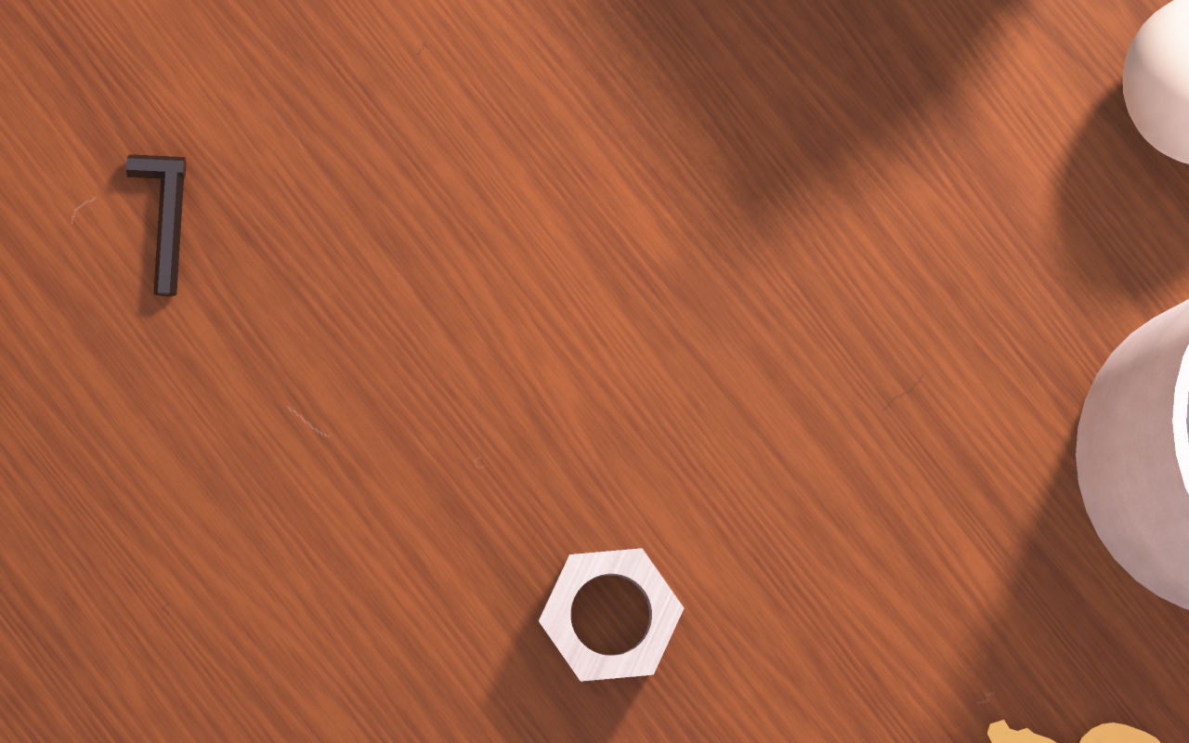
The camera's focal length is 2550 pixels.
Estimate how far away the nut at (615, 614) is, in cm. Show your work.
Actual span ~ 3.7 cm
Opposite edges: (539, 621), (683, 608)
Span in the image = sqrt((683 - 539)**2 + (621 - 608)**2) = 145 px
Distance from the camera = focal length * actual span / span in the image = 2550 * 3.7 / 145 = 65.1 cm
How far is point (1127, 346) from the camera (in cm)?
65.2
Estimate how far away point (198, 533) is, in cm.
66.2
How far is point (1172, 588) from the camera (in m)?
0.641
